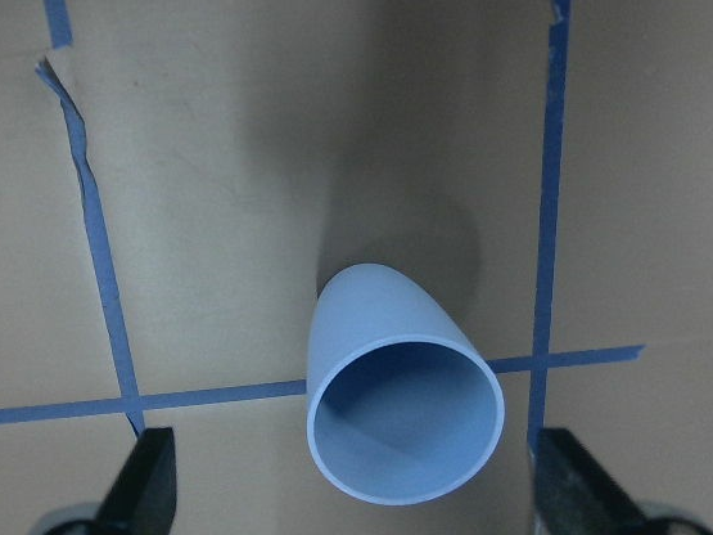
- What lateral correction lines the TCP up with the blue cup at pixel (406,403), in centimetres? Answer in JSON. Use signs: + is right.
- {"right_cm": 3.4}
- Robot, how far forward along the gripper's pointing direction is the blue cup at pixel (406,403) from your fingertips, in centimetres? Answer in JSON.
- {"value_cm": 11.0}
